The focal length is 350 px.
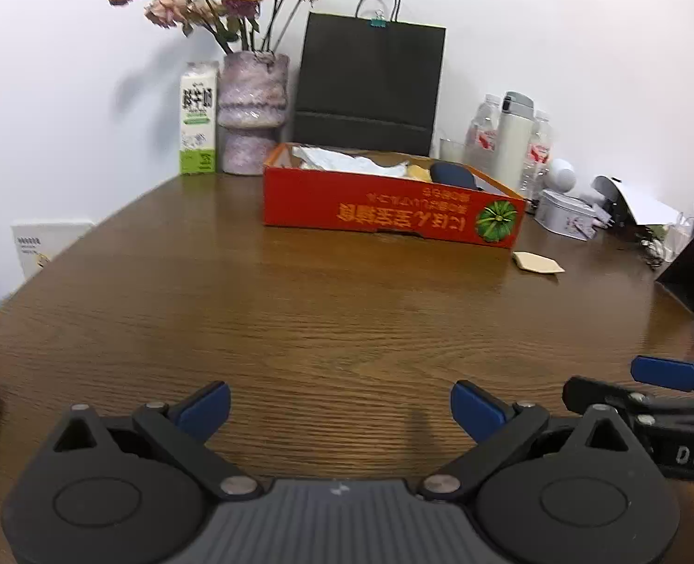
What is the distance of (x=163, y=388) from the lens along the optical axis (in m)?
0.174

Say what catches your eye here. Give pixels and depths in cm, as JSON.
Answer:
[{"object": "brown tabletop", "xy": [344, 312], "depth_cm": 25.9}]

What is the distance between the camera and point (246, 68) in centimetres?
50.3

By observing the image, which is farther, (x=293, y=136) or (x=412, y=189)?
(x=293, y=136)

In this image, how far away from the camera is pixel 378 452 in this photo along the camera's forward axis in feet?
0.513

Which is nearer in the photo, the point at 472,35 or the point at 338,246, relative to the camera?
the point at 338,246

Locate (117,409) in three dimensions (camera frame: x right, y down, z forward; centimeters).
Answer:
(-12.8, 7.0, 15.3)

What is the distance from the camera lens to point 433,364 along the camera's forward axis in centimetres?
21.8

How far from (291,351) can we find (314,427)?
0.202ft

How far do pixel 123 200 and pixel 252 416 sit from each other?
0.817m

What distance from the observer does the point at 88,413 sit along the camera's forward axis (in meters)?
0.070

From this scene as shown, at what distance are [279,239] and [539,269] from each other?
30.3 centimetres

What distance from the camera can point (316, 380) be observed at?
0.643ft

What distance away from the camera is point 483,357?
22.8 centimetres

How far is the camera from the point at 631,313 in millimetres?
317

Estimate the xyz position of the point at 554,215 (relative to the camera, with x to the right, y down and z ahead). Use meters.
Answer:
(0.371, -0.123, 0.535)

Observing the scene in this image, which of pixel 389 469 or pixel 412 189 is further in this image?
pixel 412 189

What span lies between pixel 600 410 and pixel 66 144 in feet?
3.532
